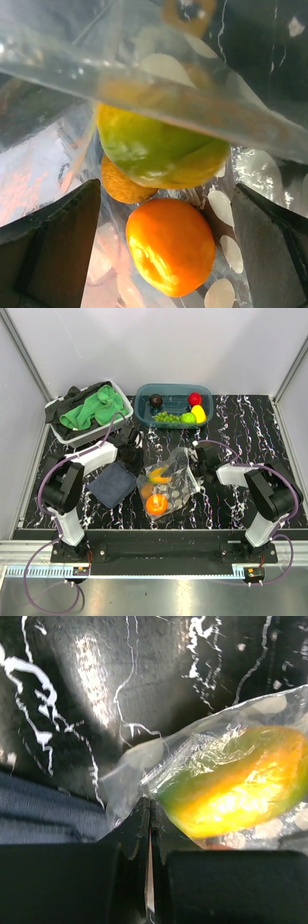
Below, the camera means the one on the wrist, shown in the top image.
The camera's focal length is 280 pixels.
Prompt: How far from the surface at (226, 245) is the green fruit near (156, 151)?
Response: About 13.1 cm

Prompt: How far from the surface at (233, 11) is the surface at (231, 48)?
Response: About 1.6 cm

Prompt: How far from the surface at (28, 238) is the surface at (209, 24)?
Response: About 12.0 cm

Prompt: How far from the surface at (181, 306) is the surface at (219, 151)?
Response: About 36.8 cm

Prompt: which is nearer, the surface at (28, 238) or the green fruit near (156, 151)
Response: The surface at (28, 238)

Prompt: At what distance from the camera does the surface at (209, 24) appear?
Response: About 13.4 cm

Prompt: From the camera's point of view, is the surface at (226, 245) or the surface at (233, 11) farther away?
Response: The surface at (226, 245)

